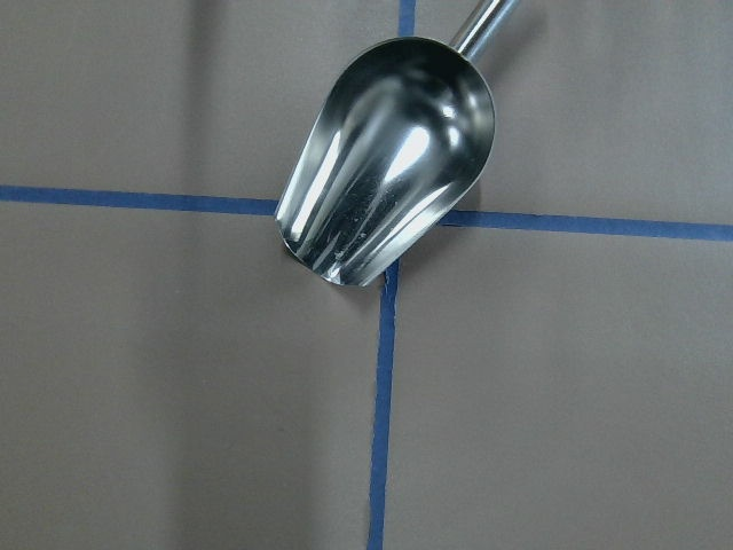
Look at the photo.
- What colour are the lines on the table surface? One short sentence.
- The lines are blue.
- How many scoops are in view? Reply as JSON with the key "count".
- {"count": 1}
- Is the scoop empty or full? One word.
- Empty
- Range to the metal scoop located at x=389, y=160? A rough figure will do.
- 31 cm.
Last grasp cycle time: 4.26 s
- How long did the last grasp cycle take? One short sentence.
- The last grasp cycle took 4.26 s.
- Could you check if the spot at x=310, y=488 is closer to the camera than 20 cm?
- Nope.
